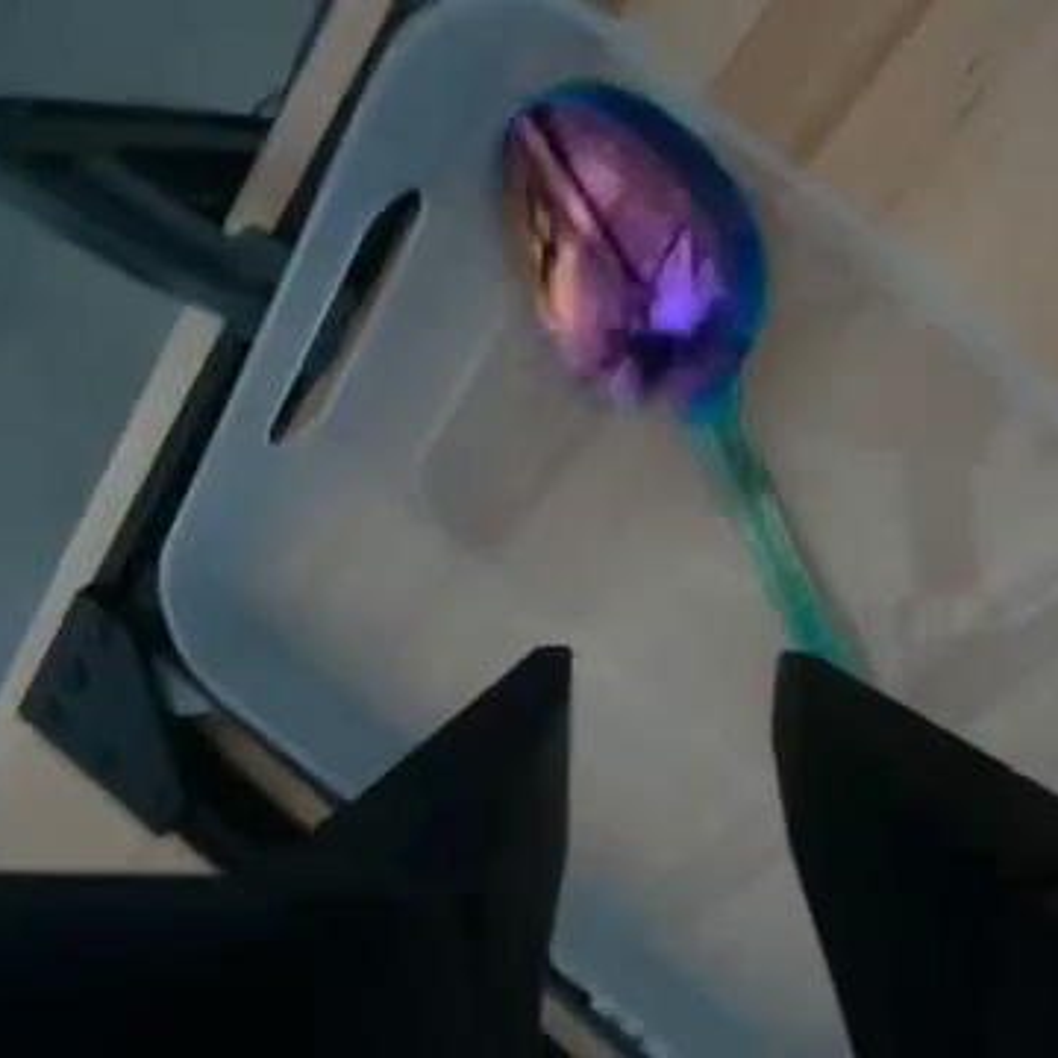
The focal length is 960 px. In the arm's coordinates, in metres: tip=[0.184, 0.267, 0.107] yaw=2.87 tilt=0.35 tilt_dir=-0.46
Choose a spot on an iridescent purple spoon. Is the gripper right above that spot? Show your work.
Iridescent purple spoon: at (627, 204)
Where the gripper would land: (826, 485)
Gap right in the image ≈ -0.034 m
Gap up in the image ≈ 0.059 m
Image right, in the arm's axes = (cos(yaw), sin(yaw)) = (cos(2.87), sin(2.87)) = (-0.963, 0.268)
Image up, in the arm's axes = (-sin(yaw), cos(yaw)) = (-0.268, -0.963)
Move = gap right · image right + gap up · image up = -0.034 · (-0.963, 0.268) + 0.059 · (-0.268, -0.963) = (0.017, -0.066) m
Goal = tip + move = (0.184, 0.267) + (0.017, -0.066) = (0.201, 0.201) m
Length of the move = √(0.017² + (-0.066)²) = 0.068 m
Lined up (within 0.02 m)? 0.068 ≥ 0.02, so no
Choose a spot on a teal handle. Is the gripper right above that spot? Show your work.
Teal handle: at (718, 436)
Where the gripper would land: (826, 485)
Gap right in the image ≈ -0.025 m
Gap up in the image ≈ 0.010 m
Image right, in the arm's axes = (cos(yaw), sin(yaw)) = (cos(2.87), sin(2.87)) = (-0.963, 0.268)
Image up, in the arm's axes = (-sin(yaw), cos(yaw)) = (-0.268, -0.963)
Move = gap right · image right + gap up · image up = -0.025 · (-0.963, 0.268) + 0.010 · (-0.268, -0.963) = (0.021, -0.016) m
Goal = tip + move = (0.184, 0.267) + (0.021, -0.016) = (0.205, 0.251) m
Length of the move = √(0.021² + (-0.016)²) = 0.026 m
Lined up (within 0.02 m)? 0.026 ≥ 0.02, so no
